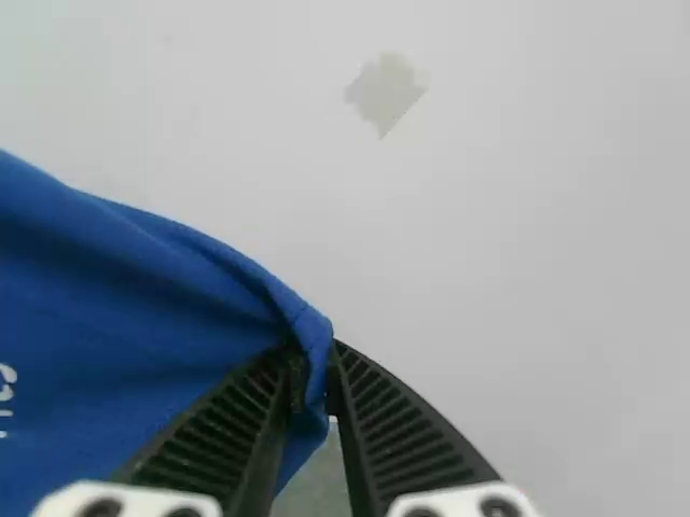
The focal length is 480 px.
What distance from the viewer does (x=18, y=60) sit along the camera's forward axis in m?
0.40

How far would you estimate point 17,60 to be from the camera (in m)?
0.40
